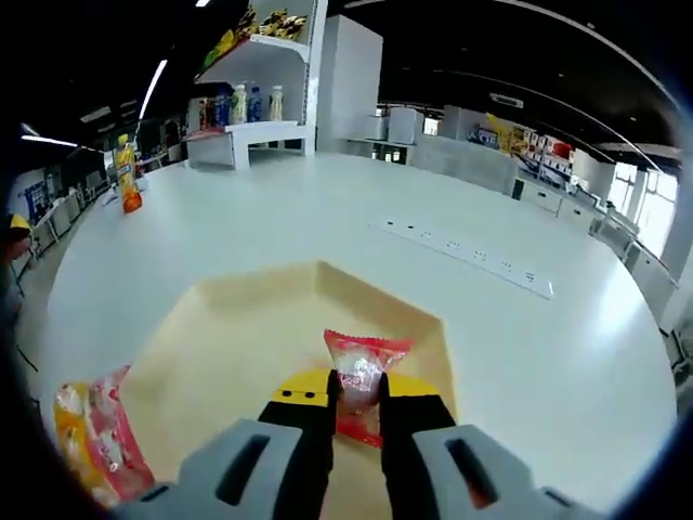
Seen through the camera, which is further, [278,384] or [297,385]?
[278,384]

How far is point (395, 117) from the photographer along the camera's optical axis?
77.04 inches

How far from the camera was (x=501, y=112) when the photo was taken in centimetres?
418.9

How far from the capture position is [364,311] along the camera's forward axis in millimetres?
167

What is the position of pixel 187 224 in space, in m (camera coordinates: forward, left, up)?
(0.310, 0.290, 0.062)

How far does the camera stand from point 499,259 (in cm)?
28.9

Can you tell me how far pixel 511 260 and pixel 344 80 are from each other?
284.0cm

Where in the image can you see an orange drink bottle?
(127, 179)

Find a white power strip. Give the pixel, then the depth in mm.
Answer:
[466,251], 296 mm

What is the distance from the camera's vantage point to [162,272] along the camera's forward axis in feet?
0.670

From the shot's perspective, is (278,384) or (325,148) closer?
(278,384)

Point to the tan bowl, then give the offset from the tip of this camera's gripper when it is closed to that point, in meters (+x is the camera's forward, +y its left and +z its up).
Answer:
(222, 358), offset (0.003, 0.106, -0.014)

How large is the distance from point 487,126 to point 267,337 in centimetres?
737.7

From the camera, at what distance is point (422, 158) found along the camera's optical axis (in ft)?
2.853

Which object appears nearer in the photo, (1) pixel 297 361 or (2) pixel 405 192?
(1) pixel 297 361

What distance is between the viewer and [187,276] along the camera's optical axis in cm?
20.5

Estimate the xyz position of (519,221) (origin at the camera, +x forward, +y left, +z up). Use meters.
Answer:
(0.456, -0.403, 0.097)

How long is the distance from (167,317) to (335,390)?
0.426ft

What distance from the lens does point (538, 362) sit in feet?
0.472

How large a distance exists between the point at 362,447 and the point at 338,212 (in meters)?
0.335

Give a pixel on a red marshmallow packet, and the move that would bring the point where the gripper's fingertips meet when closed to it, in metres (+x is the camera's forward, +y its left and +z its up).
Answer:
(361, 381), offset (-0.029, 0.009, -0.003)
